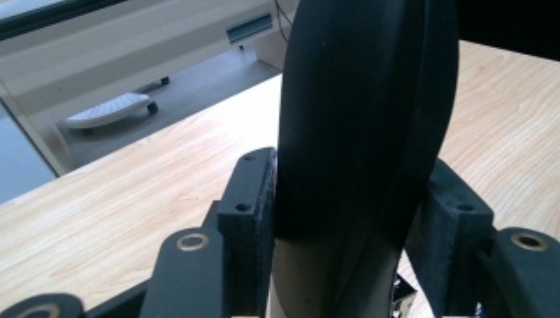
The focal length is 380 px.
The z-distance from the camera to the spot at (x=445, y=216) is 7.6 centimeters.
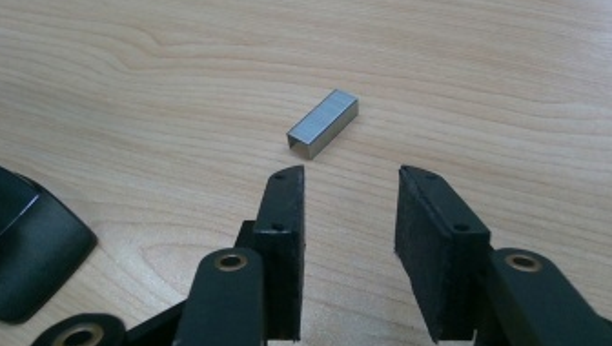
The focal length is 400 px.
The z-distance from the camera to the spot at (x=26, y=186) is 16.0 centimeters.
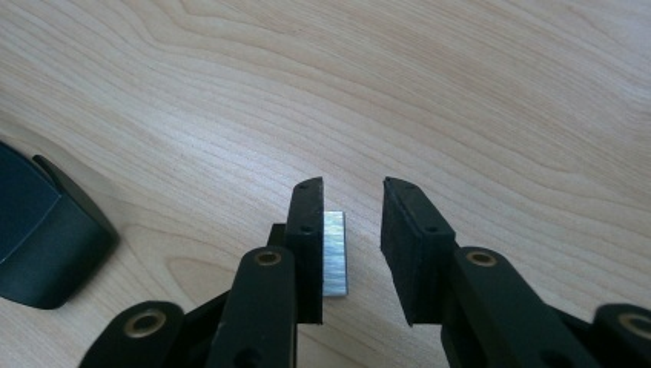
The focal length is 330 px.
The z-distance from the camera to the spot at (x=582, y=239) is 14.5 centimeters.
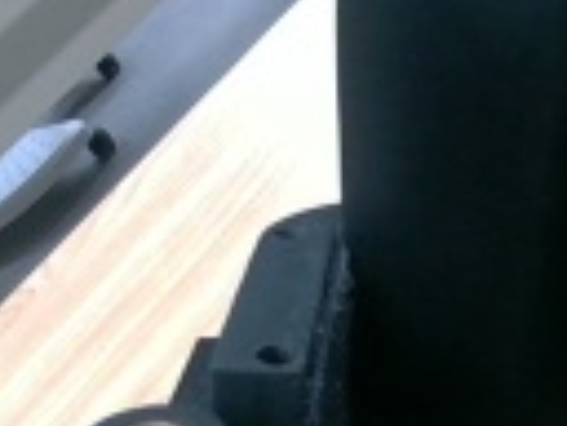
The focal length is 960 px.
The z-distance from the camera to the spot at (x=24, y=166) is 200.9 centimeters.
